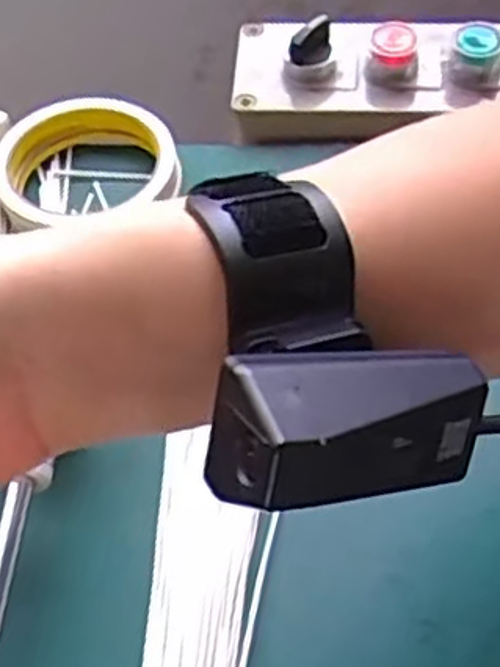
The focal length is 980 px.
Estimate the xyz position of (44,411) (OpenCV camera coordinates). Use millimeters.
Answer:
(-49, 19, 236)

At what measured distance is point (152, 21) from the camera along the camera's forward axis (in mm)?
1238

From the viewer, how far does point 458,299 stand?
10.66 inches

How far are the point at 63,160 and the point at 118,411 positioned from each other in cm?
32.5

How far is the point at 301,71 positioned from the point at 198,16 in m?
0.730

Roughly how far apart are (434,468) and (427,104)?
0.340 m

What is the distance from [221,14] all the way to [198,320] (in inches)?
40.89

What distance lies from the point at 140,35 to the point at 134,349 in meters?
1.105

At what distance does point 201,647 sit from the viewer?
1.185ft

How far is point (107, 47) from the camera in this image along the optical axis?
1.298 m

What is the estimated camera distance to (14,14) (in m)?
1.272

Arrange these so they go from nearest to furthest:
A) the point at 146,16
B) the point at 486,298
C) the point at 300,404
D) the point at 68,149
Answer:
the point at 300,404
the point at 486,298
the point at 68,149
the point at 146,16

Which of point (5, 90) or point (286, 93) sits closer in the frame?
point (286, 93)

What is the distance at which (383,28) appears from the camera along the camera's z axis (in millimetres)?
529

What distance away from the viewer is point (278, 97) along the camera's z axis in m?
0.540

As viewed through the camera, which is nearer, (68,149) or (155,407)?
(155,407)

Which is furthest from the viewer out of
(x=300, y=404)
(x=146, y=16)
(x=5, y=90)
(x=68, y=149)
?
(x=5, y=90)

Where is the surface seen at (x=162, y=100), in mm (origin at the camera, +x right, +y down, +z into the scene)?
(-123, -325, 1364)

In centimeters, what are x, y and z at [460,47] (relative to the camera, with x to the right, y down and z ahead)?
(11.4, -15.6, 52.8)

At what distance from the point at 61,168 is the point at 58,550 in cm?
22.7

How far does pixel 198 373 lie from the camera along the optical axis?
9.59 inches

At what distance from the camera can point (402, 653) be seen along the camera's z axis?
1.237 ft

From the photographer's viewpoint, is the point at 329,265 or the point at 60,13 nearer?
the point at 329,265
